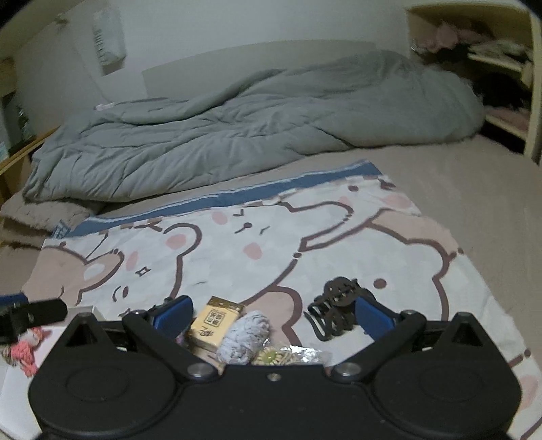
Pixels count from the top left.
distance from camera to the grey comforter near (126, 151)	686 mm
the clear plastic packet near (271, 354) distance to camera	254 mm
